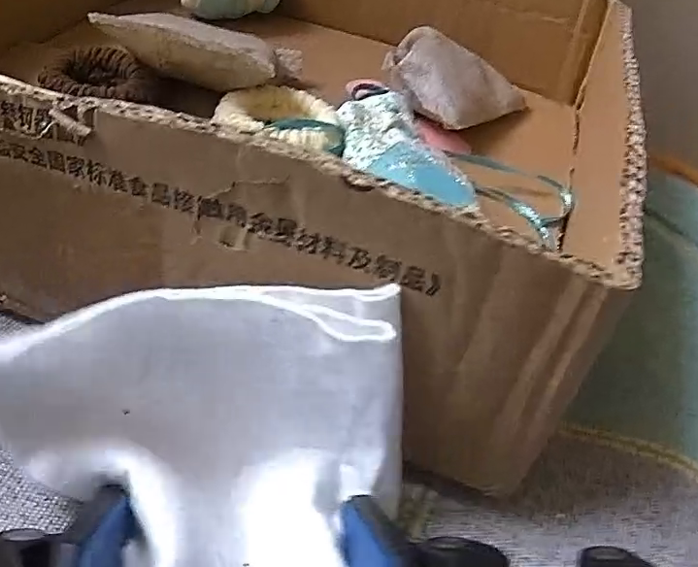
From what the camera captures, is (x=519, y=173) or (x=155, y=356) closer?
(x=155, y=356)

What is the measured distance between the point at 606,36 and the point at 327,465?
0.27 m

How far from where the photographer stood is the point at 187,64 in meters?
0.24

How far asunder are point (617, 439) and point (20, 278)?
7.12 inches

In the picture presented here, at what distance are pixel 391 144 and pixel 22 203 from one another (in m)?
0.11

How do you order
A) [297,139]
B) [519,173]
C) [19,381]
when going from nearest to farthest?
[19,381]
[297,139]
[519,173]

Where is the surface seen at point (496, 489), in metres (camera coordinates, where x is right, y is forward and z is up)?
(0.037, 0.171, -0.050)

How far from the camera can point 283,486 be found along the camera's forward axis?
12.7 cm

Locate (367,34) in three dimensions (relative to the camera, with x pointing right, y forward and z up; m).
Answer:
(0.012, 0.365, 0.131)

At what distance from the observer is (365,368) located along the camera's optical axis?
125 mm

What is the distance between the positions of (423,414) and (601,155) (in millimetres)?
116

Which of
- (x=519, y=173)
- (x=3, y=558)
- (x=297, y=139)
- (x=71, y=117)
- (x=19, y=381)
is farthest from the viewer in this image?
(x=519, y=173)

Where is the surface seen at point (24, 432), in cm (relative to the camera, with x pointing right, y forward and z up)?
(-5.8, 12.0, -2.7)

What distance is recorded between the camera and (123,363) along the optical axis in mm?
122

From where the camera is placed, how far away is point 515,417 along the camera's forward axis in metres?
0.15

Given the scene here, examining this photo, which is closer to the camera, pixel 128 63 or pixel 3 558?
pixel 3 558

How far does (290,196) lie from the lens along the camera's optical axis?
5.54 inches

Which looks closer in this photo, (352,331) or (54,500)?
(352,331)

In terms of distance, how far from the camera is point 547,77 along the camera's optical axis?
34.8cm

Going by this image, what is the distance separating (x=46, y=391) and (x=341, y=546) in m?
0.06

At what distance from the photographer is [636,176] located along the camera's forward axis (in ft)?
0.56

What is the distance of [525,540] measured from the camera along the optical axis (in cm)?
17.5
